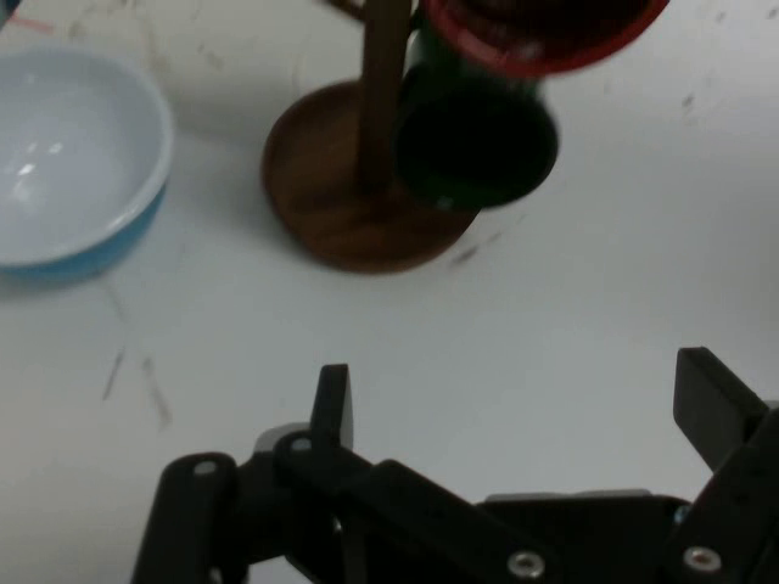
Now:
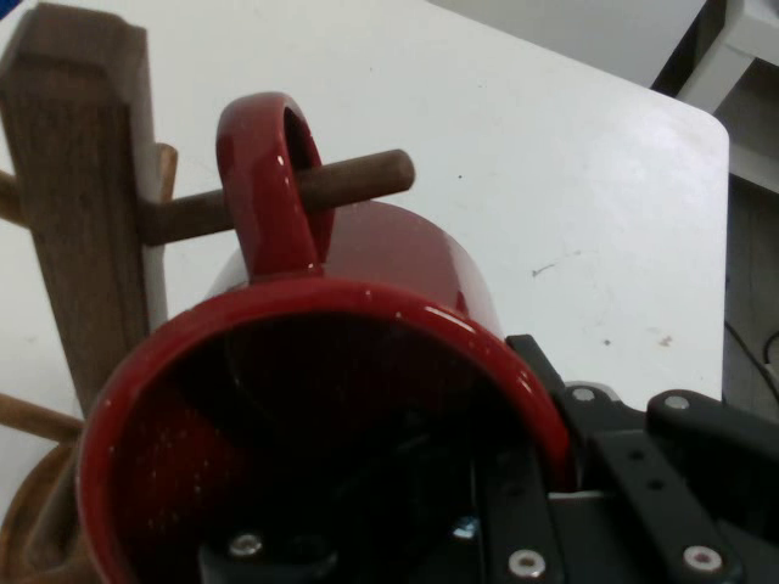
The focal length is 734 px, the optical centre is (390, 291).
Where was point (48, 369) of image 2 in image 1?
[268, 68]
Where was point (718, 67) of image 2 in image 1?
out of view
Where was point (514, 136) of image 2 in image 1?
out of view
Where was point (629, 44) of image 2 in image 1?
out of view
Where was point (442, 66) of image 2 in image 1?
out of view
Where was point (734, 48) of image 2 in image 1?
out of view
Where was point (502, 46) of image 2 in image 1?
out of view
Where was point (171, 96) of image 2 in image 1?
out of view
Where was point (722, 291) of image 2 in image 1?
out of view
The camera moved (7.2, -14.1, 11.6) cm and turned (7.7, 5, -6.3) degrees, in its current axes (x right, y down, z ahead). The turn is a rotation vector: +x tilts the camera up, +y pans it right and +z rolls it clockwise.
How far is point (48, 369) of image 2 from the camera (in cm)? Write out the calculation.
Same point in image 1: (268, 68)
Lens distortion: small
Corrected for the turn = (268, 68) rotated by (-7.7, -5, 6.3) degrees = (226, 154)
Parallax in y = 154 - 369 = -215 px
Pixels from centre = 154 - 291 = -137 px
Depth = (focal length * move down - pixels from centre * move ahead) / parallax = (734 * (-14.1) - (-137) * 11.6) / (-215) = (-10349.4 - (-1589.2)) / (-215) = -8760.2 / (-215) = 40.7 cm
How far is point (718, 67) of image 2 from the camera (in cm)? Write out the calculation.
Same point in image 1: out of view, so can't triangulate
Estimated depth ≈ 105.6 cm
